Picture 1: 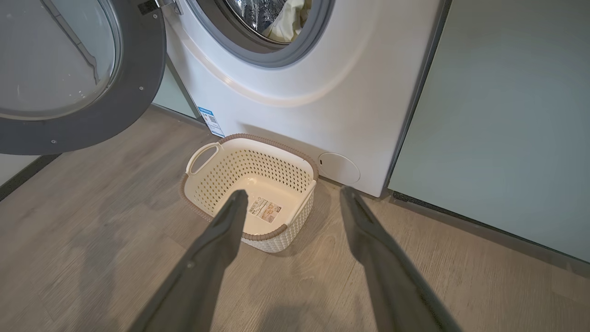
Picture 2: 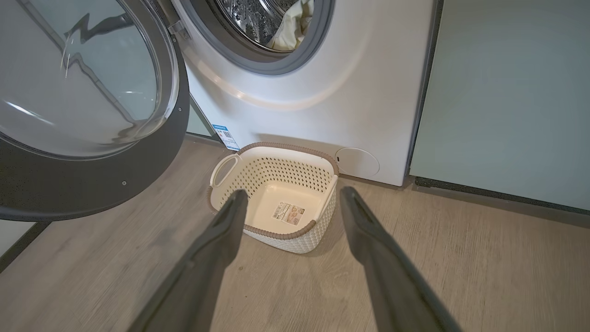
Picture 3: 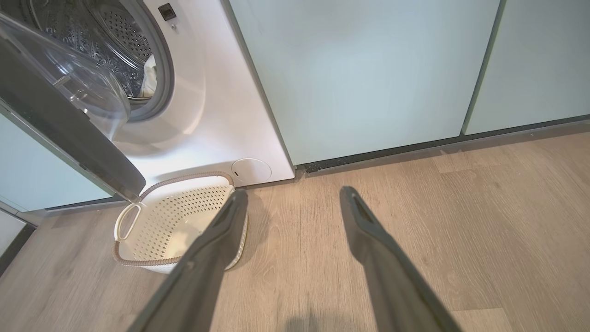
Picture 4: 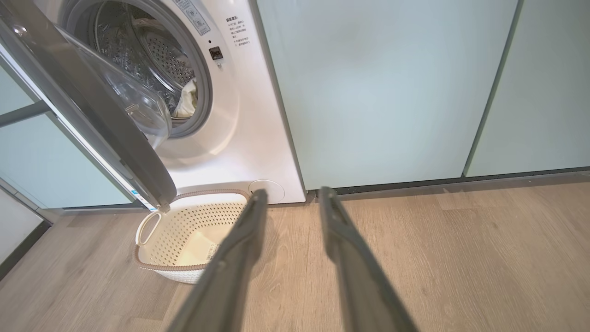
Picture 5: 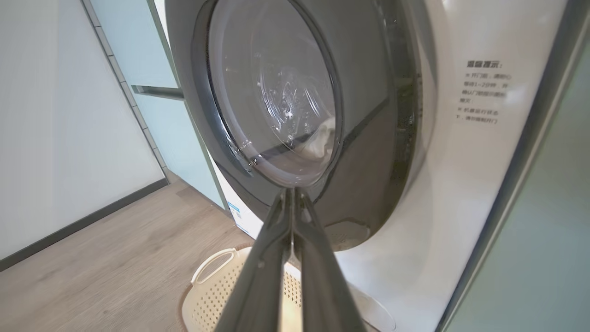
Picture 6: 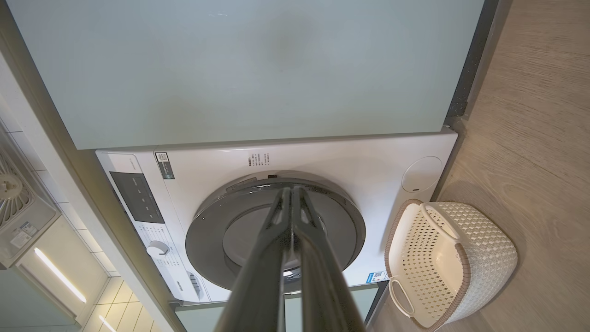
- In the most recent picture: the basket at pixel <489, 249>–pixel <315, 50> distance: 48 cm
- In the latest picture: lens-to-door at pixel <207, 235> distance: 54 cm
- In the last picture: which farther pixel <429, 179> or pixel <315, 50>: pixel <429, 179>
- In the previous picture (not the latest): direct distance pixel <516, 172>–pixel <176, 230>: 94 cm
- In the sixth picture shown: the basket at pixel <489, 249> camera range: 40 cm
